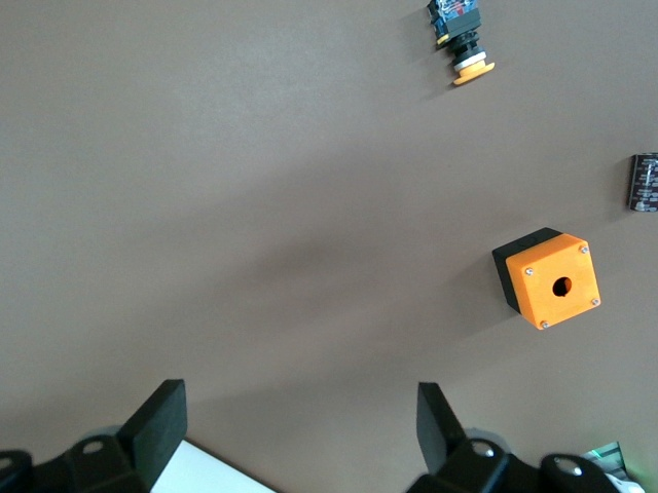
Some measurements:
Give me the range from the camera to the point at (239, 159). Give it in cm. Digits only. -> 40.0
camera to the point at (217, 336) distance pls
Give it in cm. Digits only. -> 45.3
The point at (217, 336) is how far from the point at (239, 159) (cm)? Digits only. -> 20.1
